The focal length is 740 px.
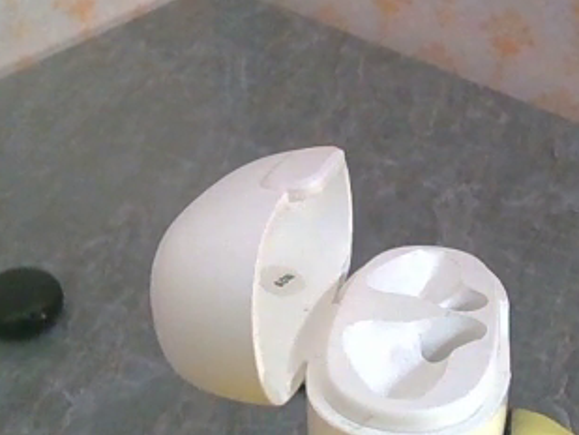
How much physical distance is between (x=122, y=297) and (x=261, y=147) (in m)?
0.186

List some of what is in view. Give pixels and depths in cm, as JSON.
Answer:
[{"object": "lid", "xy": [250, 276], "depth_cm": 6.9}, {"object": "white charging case", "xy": [405, 390], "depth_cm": 7.4}]

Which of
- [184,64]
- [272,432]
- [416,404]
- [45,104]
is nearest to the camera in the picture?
[416,404]

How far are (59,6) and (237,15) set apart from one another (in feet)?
0.576

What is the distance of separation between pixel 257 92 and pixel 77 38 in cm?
19.5

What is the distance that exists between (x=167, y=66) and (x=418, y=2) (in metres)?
0.267

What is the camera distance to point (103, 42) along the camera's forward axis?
740 mm

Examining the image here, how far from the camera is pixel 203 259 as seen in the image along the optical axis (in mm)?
72

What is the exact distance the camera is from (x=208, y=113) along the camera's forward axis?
0.651 m

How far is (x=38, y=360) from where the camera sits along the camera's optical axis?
1.482 ft

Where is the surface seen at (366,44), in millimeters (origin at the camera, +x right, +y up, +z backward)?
(80, 179, -755)

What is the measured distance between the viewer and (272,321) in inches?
3.07

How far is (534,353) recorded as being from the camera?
1.501 ft

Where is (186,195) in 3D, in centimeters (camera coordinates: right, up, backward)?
(-7.5, 1.6, -56.3)

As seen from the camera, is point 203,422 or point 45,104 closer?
point 203,422

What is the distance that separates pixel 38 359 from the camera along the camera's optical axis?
453mm

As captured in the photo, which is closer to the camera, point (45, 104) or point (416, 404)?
point (416, 404)

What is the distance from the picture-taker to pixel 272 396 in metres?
0.074
